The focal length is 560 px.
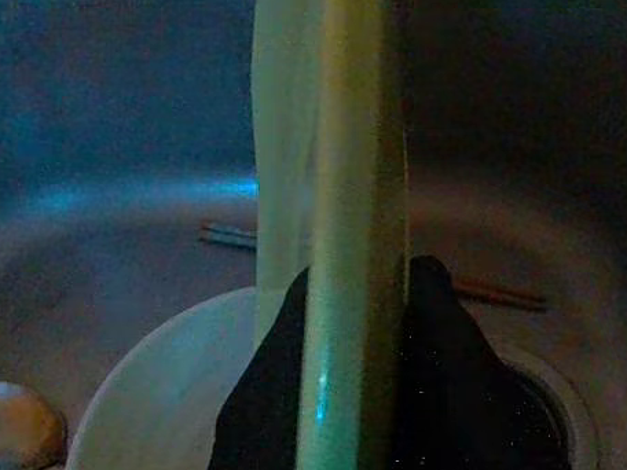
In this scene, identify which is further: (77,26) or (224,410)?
(77,26)

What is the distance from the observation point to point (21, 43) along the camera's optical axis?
0.316 meters

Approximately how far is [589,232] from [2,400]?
334mm

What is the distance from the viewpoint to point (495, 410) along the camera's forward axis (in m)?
0.063

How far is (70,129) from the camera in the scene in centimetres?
35.6

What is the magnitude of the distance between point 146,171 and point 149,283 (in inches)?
3.04

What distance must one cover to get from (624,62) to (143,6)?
242mm

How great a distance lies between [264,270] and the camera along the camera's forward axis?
189mm

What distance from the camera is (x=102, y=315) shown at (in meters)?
0.346

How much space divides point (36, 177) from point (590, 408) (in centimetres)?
36.3

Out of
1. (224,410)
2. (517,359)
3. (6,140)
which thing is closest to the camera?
(224,410)

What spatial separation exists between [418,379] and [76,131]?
342 mm

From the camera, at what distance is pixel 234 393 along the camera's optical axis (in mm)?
69

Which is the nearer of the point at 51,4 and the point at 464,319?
the point at 464,319

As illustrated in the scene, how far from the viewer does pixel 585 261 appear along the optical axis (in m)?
0.302

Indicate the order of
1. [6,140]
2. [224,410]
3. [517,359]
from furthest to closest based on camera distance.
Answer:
[6,140] > [517,359] > [224,410]

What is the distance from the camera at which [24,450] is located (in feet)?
0.934

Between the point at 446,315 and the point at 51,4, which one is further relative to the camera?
the point at 51,4

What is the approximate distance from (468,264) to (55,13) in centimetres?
27.4

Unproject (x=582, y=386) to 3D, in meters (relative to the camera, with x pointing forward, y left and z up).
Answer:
(0.276, -0.137, -0.078)

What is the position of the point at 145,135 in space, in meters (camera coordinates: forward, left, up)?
(0.358, 0.108, 0.064)

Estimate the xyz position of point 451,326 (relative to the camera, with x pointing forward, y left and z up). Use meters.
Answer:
(0.073, -0.018, -0.012)

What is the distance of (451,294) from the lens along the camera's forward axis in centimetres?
8.1
